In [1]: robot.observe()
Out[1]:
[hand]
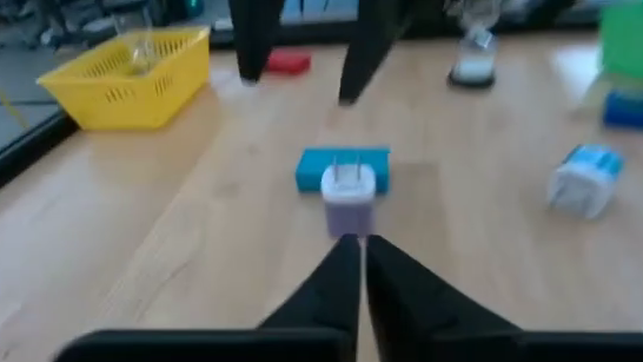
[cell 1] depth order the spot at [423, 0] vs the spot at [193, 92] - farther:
the spot at [193, 92]
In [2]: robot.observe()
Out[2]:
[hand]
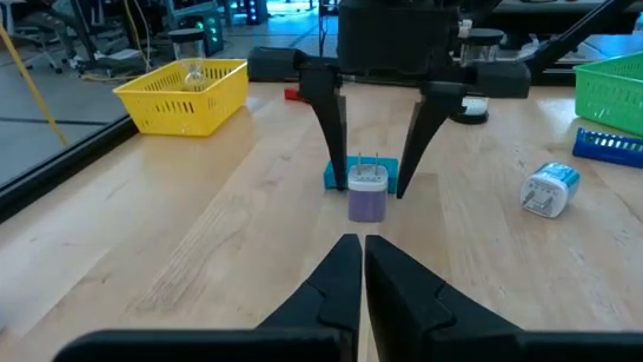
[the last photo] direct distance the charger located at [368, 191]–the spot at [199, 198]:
148 mm
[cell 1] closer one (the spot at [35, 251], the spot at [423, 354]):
the spot at [423, 354]
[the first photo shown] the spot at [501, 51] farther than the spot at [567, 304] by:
265 mm
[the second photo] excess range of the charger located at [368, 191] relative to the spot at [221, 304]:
47 mm
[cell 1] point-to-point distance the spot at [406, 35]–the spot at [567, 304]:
407 mm
